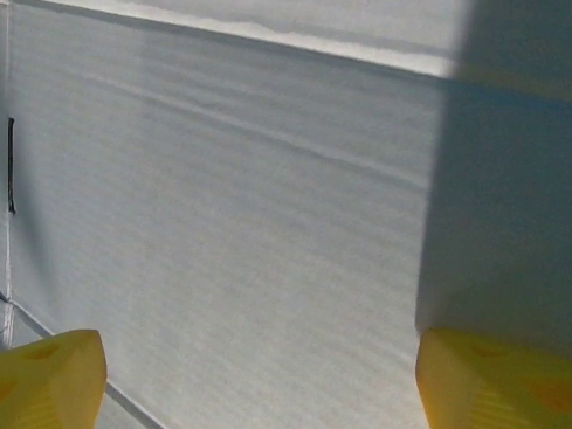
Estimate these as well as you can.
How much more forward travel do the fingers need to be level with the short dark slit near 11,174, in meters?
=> 0.10 m
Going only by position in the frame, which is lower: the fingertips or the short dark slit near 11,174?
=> the fingertips
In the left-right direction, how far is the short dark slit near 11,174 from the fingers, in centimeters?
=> 10 cm left
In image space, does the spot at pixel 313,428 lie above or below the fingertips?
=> below
